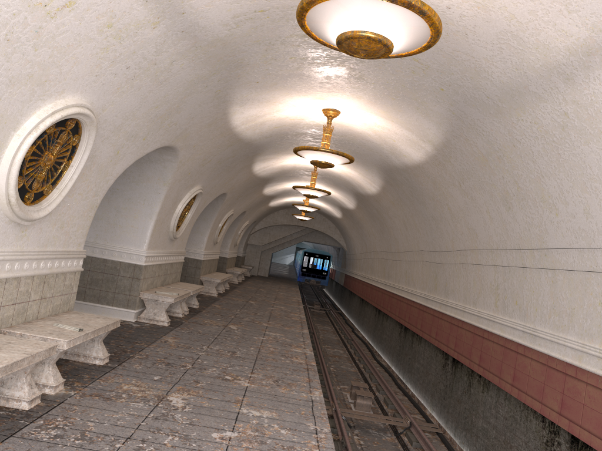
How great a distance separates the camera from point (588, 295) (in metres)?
5.32

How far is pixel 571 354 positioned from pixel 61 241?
5573 millimetres

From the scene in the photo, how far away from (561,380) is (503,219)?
2.28 meters

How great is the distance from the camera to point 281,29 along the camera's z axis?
540 centimetres

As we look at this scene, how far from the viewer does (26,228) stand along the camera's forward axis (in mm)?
4810

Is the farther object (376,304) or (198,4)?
(376,304)

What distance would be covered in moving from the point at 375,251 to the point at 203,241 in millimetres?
6487

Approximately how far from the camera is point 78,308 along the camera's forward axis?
29.2ft

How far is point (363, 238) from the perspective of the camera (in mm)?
20599

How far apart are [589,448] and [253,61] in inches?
214

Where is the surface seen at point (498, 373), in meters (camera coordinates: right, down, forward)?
(2.74, 2.06, 7.23)

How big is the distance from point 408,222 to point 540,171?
6678mm

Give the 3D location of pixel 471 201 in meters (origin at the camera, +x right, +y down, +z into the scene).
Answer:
(2.60, -0.37, 7.95)

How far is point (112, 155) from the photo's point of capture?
5977mm

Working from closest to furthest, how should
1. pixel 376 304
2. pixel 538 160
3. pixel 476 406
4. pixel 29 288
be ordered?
1. pixel 29 288
2. pixel 538 160
3. pixel 476 406
4. pixel 376 304

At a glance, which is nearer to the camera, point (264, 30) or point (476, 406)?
point (264, 30)

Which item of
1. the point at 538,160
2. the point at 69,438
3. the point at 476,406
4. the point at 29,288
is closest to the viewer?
the point at 69,438

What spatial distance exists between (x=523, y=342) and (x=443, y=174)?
2.95 metres

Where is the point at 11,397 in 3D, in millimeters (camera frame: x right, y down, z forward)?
(-2349, 1395, 4229)

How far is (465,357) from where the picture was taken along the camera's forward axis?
8.56m

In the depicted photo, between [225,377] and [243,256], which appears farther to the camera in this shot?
[243,256]

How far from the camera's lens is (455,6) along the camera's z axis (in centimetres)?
443

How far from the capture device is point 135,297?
8.93m
